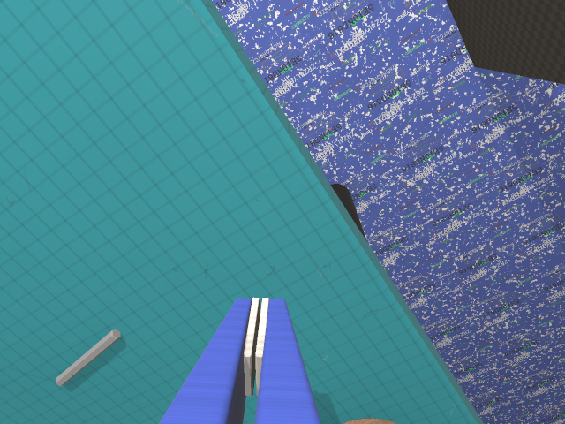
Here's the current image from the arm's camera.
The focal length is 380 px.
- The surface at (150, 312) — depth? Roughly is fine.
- 19 centimetres
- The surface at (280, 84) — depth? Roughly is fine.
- 98 centimetres
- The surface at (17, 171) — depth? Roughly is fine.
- 16 centimetres
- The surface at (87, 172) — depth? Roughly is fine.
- 16 centimetres
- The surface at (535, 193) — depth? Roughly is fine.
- 109 centimetres
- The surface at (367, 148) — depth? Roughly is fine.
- 105 centimetres
